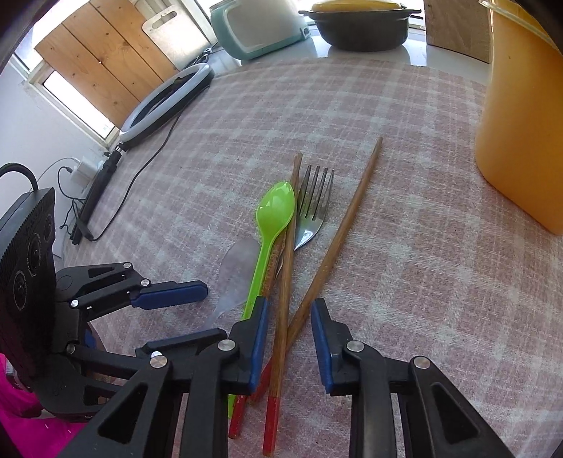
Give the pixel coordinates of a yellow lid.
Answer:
(356, 3)

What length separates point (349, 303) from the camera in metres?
0.13

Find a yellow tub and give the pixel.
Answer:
(524,118)

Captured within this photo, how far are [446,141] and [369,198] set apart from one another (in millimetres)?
97

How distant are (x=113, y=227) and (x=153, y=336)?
19.9 cm

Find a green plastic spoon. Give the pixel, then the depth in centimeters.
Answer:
(275, 209), 14.5 centimeters

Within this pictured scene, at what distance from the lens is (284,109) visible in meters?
0.23

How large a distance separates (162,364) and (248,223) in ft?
0.42

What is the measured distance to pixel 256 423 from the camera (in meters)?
0.11

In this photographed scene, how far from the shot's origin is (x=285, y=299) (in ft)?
0.44

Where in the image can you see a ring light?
(168, 100)

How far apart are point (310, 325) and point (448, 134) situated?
0.642 feet

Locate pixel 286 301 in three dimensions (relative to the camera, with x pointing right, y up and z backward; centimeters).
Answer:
(0.3, -4.5, -13.5)

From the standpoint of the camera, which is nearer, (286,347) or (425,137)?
(286,347)

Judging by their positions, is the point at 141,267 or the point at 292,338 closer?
the point at 292,338

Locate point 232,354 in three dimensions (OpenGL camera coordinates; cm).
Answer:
(-1.8, -4.4, -7.0)

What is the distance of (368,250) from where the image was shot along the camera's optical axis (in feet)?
0.44

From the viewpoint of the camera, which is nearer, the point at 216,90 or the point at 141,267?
the point at 141,267

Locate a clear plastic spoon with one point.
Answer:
[235, 267]

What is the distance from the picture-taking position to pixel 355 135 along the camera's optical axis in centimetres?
17.7

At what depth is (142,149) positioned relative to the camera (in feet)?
1.11

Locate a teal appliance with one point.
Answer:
(258, 23)

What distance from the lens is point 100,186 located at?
1.127 ft
